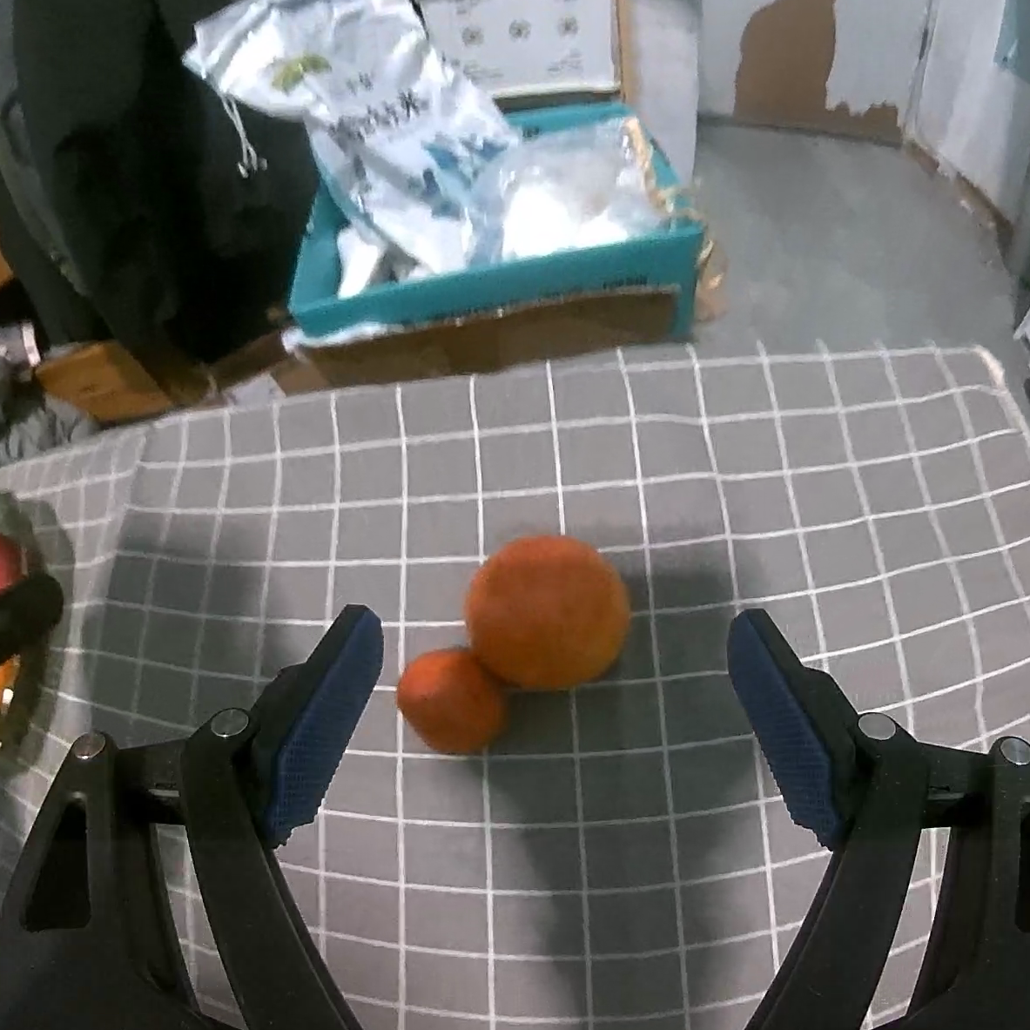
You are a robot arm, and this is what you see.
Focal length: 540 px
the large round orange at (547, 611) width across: 6.5 cm
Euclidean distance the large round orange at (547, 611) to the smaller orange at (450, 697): 5.3 cm
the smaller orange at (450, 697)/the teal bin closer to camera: The smaller orange
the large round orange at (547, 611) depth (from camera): 19.6 cm
